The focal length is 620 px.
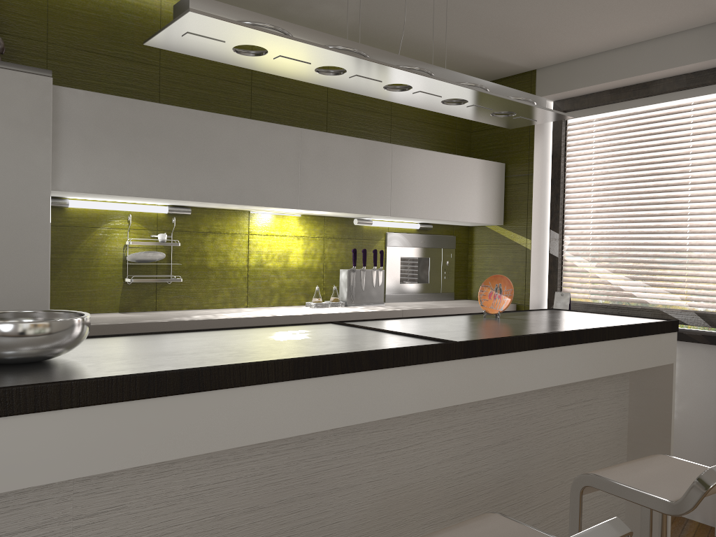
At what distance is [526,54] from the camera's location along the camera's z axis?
3.86 meters

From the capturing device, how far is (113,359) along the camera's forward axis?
1.49 metres

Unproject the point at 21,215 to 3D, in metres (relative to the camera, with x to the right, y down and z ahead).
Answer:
(-1.28, -0.20, 2.36)

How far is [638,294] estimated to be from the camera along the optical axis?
12.5 feet

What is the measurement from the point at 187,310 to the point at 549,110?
6.60 feet

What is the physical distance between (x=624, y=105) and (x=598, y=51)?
0.37m

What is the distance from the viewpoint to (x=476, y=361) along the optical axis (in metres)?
1.97

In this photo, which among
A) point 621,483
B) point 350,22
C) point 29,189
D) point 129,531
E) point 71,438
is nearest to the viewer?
point 71,438

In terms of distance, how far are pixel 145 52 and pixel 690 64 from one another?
2897 mm

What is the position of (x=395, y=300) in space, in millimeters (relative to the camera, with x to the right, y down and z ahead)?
(251, 214, 4167)

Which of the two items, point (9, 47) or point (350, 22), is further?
point (350, 22)

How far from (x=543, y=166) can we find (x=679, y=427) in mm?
1851

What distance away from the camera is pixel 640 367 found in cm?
262

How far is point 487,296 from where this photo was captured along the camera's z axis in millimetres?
2821

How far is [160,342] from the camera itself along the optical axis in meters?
1.79

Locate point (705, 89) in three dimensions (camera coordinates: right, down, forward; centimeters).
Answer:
(196, -101, 349)

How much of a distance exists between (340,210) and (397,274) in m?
0.88

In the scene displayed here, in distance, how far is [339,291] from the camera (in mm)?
3801

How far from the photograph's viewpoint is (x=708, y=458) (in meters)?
3.30

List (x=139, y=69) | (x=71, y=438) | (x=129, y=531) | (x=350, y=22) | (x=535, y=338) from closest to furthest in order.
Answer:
1. (x=71, y=438)
2. (x=129, y=531)
3. (x=535, y=338)
4. (x=139, y=69)
5. (x=350, y=22)

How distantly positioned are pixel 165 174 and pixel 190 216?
460 mm

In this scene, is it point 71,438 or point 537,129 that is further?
point 537,129

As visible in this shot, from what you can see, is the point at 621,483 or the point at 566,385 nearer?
the point at 621,483
